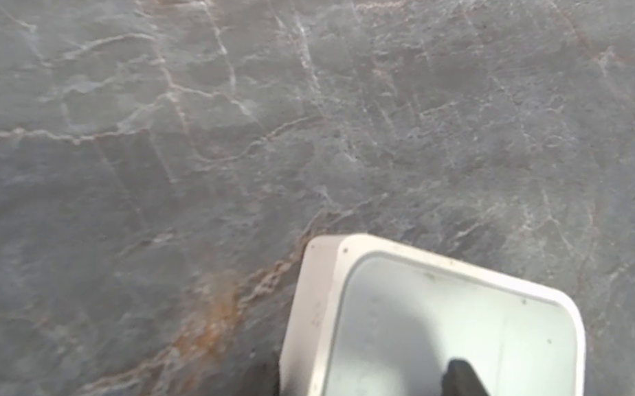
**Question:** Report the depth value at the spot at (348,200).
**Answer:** 12.2 cm.

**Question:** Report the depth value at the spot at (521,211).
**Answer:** 14.1 cm.

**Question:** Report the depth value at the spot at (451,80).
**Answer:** 13.5 cm.

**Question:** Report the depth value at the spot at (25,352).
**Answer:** 9.8 cm.

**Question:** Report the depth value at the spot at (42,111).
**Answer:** 10.1 cm.

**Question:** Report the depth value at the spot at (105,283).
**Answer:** 10.3 cm.

